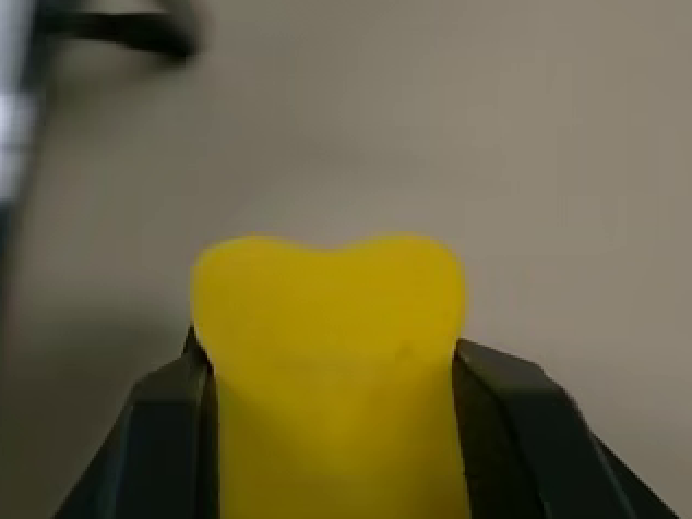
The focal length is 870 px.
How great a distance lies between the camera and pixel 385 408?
0.300 feet

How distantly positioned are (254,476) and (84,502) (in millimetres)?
20

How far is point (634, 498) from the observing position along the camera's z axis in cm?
7.3

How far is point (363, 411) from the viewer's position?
9.1cm

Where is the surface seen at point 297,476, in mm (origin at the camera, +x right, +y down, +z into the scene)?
(-5, 22, 86)

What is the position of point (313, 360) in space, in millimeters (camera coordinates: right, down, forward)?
(-4, 11, 92)

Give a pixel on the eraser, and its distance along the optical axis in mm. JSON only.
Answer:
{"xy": [341, 500], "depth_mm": 86}

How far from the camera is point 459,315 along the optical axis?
0.10m

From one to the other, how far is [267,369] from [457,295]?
0.03m

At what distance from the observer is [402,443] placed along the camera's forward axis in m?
0.09

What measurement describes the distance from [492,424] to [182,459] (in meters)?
0.03

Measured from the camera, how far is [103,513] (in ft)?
0.22

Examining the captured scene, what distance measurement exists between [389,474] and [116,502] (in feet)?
0.10

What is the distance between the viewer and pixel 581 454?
7.6 cm

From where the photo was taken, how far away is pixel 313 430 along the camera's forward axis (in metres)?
0.09
